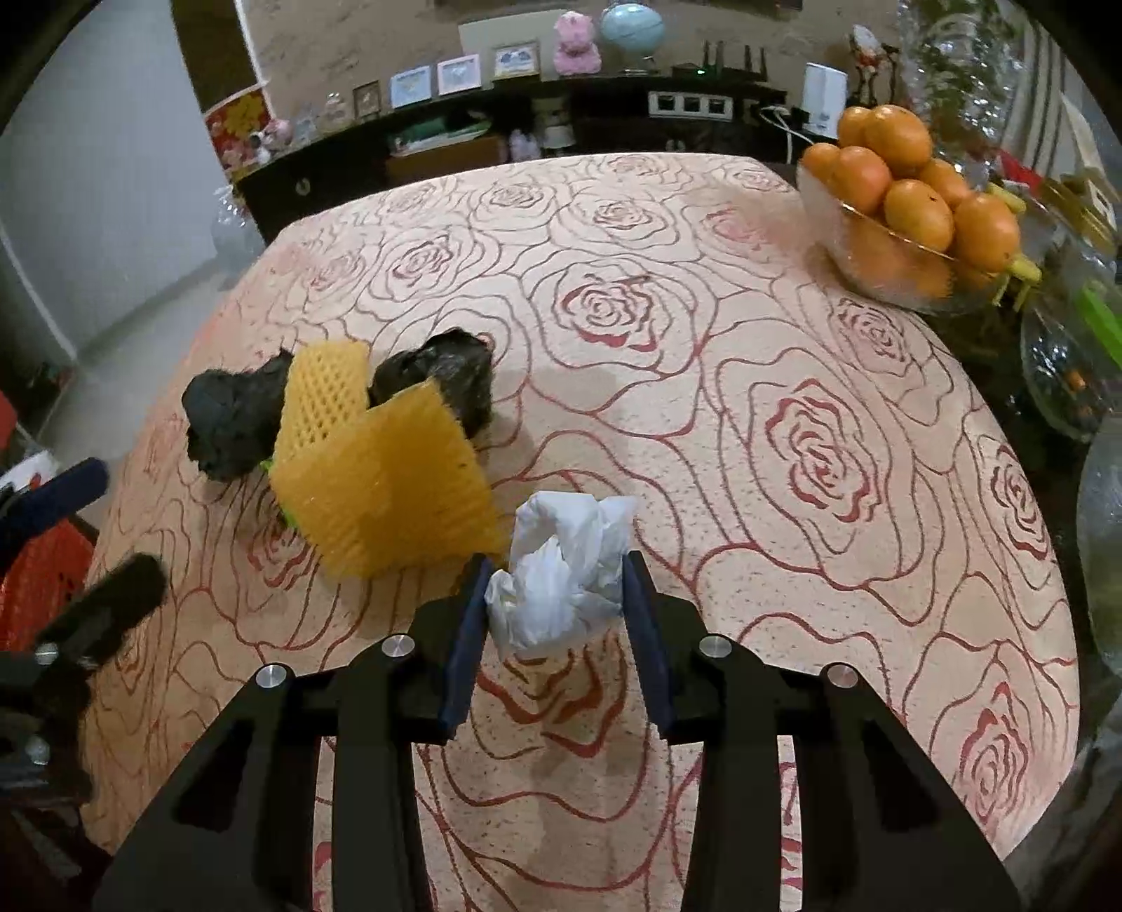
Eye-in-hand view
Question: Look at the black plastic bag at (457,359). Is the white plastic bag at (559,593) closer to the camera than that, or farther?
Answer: closer

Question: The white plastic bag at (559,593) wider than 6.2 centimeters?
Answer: No

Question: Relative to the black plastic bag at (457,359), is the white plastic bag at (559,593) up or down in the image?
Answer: down

